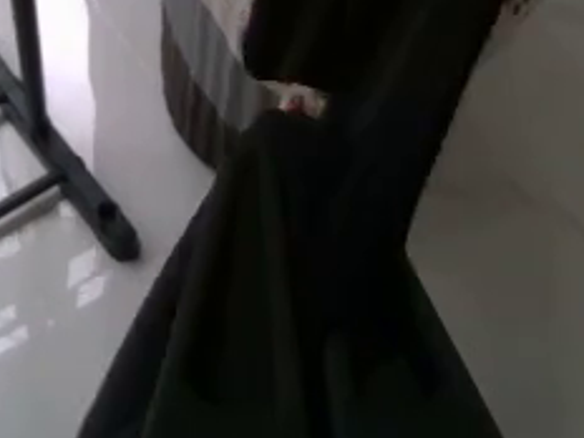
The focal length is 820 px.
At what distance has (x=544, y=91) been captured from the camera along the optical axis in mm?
1251

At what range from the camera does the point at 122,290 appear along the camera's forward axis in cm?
96.2

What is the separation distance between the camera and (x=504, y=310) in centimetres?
107.3

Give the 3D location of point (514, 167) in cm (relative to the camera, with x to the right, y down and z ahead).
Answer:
(30.3, -7.3, 117.6)

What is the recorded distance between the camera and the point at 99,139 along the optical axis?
1.05 meters

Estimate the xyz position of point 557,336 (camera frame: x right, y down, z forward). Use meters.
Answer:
(0.325, 0.144, 1.074)

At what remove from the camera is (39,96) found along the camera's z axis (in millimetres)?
933

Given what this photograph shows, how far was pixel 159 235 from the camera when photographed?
3.290ft

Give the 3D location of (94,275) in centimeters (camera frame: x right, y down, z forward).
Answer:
(-23.7, 6.7, 96.2)

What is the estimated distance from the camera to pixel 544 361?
3.457ft

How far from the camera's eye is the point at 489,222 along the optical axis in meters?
1.13

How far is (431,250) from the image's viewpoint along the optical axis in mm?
1082
